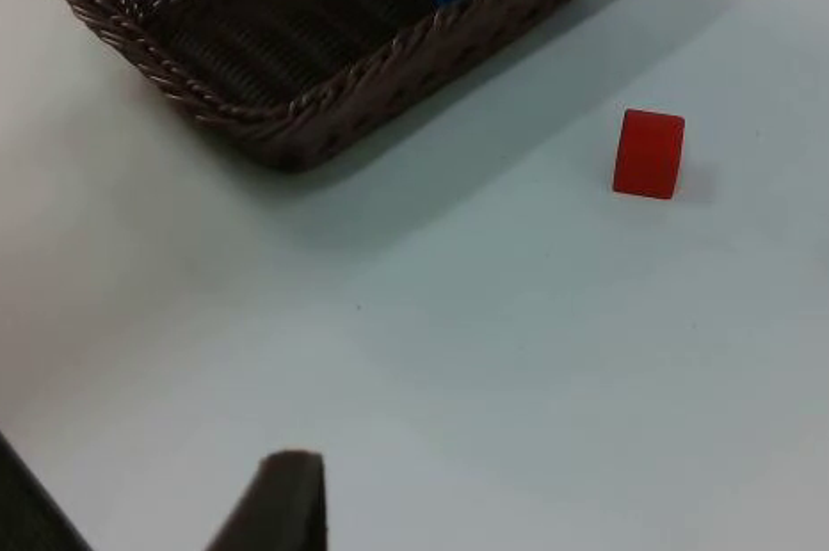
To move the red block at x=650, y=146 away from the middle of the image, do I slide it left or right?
right

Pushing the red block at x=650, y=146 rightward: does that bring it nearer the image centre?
no

